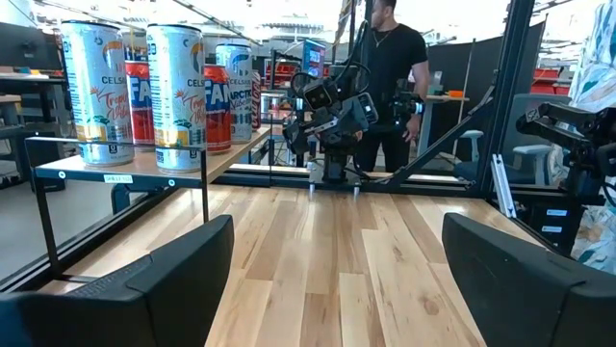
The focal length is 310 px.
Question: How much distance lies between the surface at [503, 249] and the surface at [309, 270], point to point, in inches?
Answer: approx. 15.1 in

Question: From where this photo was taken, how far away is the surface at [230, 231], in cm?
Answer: approx. 10.5 cm

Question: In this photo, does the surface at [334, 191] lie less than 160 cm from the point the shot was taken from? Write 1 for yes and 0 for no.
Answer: 1

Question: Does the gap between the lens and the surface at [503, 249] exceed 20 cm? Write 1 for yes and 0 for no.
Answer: 0

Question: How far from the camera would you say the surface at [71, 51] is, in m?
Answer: approx. 0.325 m

